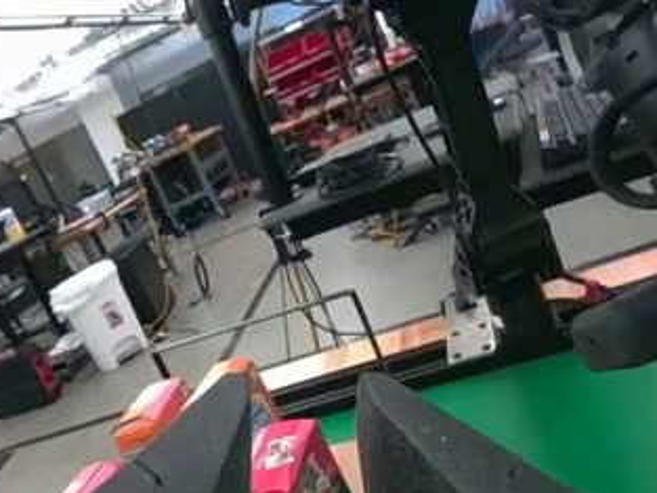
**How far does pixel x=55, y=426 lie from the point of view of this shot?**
~356.2 cm

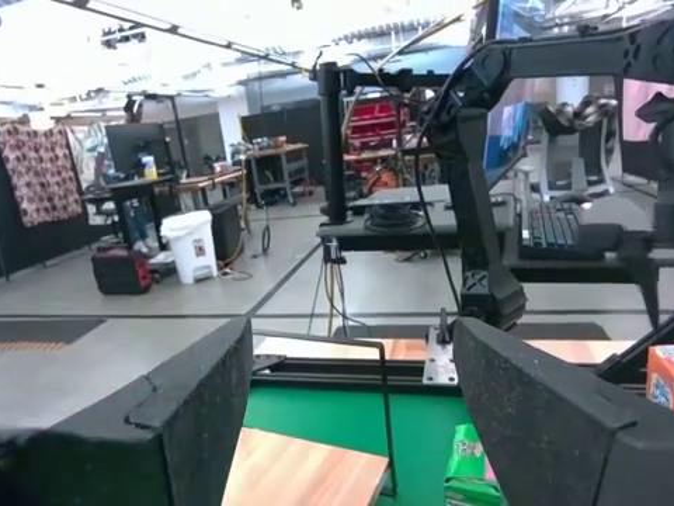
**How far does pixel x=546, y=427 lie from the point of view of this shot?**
~7.2 cm

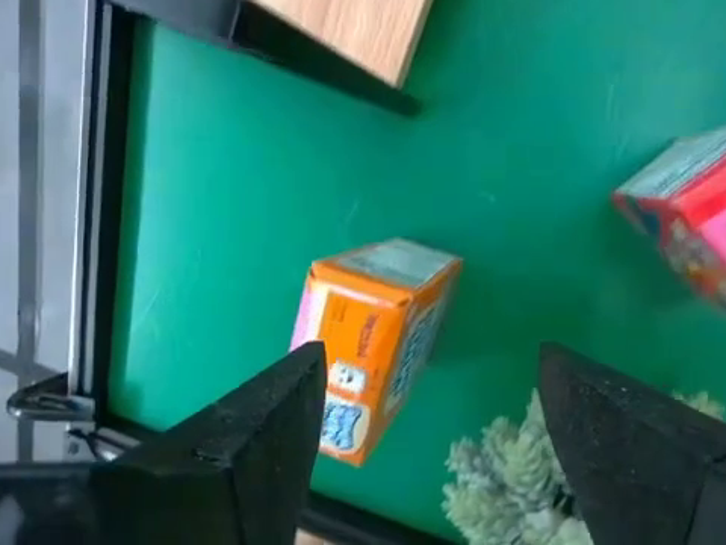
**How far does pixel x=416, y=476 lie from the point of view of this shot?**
~32.1 cm

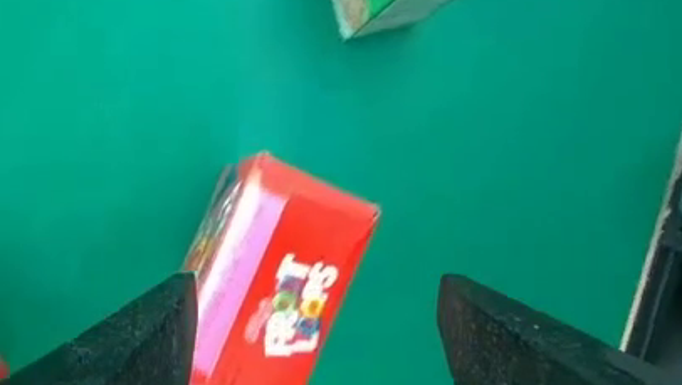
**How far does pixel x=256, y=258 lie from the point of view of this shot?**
~15.7 cm

